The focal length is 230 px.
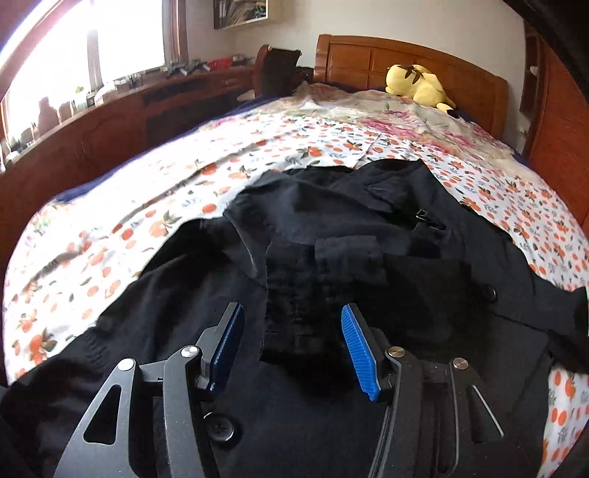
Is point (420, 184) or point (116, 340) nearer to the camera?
point (116, 340)

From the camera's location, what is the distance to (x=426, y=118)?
0.844 m

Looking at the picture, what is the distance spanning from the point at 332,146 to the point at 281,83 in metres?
1.001

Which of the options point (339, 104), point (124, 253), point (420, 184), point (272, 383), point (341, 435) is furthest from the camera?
point (339, 104)

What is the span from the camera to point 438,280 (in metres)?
0.153

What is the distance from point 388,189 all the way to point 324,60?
1.656 m

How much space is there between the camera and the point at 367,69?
3.830ft

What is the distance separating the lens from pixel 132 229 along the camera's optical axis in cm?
25.2

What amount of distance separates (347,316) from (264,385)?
83mm

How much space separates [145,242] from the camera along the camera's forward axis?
23.3cm

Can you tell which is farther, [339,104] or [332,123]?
[339,104]

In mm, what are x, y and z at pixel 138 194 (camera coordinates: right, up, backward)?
(-268, 92, -318)

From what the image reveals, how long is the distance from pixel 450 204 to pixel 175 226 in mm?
371

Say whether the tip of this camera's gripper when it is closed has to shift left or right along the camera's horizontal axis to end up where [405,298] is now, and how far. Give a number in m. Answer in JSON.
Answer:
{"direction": "right", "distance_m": 0.077}

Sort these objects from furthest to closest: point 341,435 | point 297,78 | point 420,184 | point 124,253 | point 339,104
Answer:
point 297,78
point 339,104
point 420,184
point 124,253
point 341,435

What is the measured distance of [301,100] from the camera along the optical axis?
91.9 cm

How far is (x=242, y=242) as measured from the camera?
216mm

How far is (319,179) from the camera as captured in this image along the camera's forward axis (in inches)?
12.63

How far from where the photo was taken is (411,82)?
94.8cm

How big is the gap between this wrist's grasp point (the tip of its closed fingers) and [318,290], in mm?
18

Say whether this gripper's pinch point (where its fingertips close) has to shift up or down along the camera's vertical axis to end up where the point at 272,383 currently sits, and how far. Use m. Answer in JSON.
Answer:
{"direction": "down", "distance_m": 0.054}

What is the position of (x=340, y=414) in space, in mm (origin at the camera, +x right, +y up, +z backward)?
(29, -106, -114)

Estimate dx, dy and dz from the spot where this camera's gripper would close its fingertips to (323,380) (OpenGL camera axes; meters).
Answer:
(0.018, -0.051, -0.003)

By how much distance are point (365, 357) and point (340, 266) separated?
6.9cm

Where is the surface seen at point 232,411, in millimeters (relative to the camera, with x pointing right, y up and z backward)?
(-40, -106, -116)

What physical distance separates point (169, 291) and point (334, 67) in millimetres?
1807
